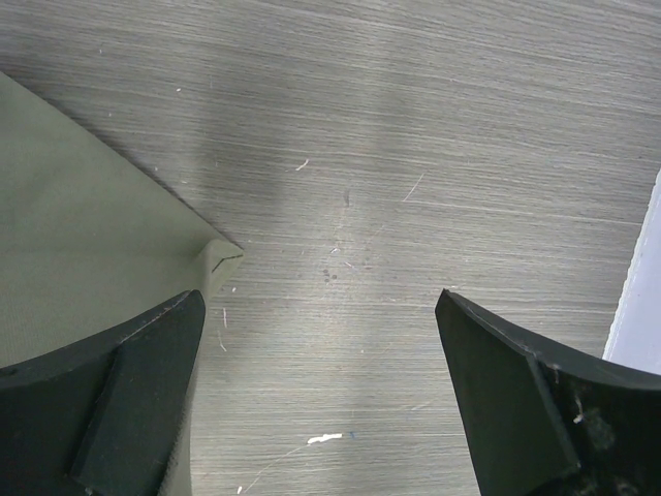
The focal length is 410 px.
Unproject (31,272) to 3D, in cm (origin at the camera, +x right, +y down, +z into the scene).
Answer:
(-21.6, 1.4, 29.5)

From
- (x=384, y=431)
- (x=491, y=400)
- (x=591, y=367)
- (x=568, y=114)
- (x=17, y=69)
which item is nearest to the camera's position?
(x=591, y=367)

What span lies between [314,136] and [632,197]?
0.30 m

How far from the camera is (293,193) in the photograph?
0.32 meters

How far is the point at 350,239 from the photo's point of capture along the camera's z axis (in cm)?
33.3

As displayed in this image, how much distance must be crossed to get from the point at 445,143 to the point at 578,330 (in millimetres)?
237

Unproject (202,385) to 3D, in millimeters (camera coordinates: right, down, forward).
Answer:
(-103, 112, 341)

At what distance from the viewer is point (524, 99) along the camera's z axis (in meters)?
0.33

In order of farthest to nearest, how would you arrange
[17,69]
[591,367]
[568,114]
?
[568,114] > [17,69] > [591,367]

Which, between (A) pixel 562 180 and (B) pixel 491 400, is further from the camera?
(A) pixel 562 180

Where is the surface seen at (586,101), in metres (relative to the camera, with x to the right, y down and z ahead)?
(0.222, -0.128, 0.341)

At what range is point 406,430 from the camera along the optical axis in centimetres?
39.0

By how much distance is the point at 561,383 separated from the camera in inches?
2.79

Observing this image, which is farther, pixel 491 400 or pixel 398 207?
pixel 398 207

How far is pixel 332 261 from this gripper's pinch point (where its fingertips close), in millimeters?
186

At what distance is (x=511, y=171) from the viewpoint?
344mm

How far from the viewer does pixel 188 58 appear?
0.28 meters

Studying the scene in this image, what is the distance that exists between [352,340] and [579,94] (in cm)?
28.4

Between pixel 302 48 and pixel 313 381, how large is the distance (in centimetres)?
27.0

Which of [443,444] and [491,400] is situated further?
[443,444]

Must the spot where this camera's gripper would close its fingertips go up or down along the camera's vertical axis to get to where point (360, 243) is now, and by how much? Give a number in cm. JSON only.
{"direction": "up", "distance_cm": 2.6}

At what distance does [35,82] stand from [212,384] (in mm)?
256

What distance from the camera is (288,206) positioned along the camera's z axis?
317mm

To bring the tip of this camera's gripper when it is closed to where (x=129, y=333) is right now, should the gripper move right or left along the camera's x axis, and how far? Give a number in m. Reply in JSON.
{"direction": "left", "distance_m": 0.048}

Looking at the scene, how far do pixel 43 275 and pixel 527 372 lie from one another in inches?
12.97

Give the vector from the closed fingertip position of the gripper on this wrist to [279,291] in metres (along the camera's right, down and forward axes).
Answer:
(-0.035, 0.014, 0.183)

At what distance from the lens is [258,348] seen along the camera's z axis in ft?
1.12
